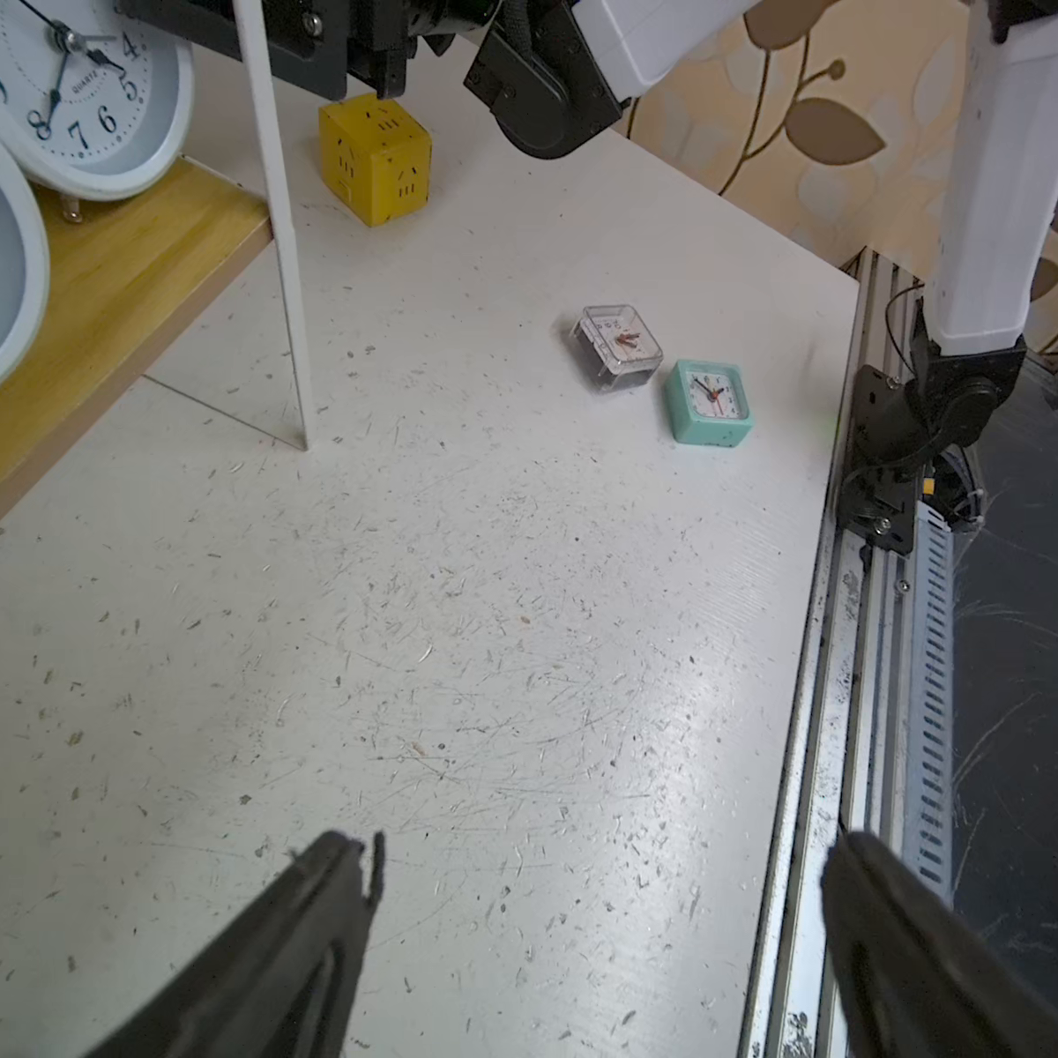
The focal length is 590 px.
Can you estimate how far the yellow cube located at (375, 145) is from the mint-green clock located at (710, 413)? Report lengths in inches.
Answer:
12.1
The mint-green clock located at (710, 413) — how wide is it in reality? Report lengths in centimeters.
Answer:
6.9
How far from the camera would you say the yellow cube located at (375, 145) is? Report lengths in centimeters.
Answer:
42.8
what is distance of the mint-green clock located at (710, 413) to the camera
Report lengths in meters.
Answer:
0.464
